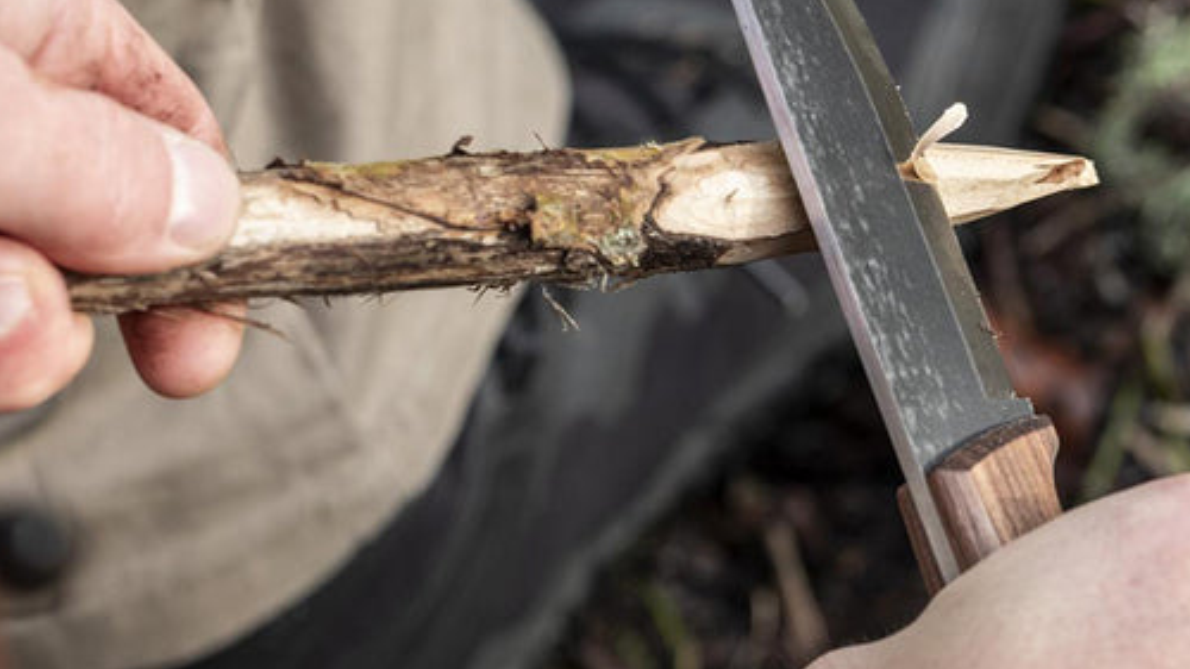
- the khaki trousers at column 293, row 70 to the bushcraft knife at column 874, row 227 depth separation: 7.9 centimetres
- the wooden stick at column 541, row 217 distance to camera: 33.5 centimetres
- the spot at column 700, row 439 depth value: 54.1 centimetres
